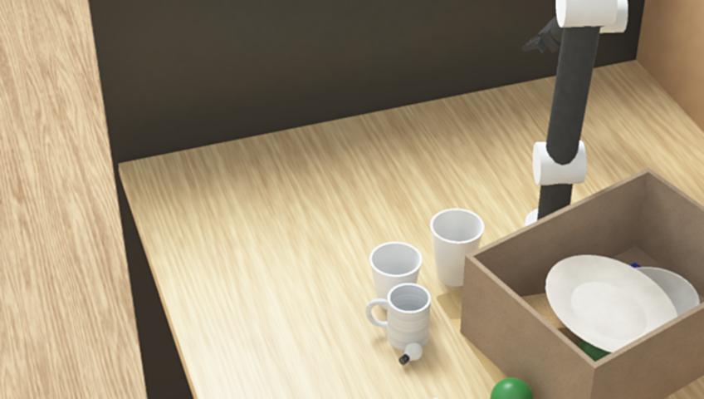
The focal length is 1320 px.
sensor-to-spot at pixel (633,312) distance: 2.14 metres.
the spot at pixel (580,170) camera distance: 2.25 metres.
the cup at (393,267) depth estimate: 2.26 metres.
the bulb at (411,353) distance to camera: 2.13 metres.
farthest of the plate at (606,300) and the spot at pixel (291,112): The spot at pixel (291,112).
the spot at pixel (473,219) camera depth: 2.27 metres.
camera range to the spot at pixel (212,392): 2.10 metres.
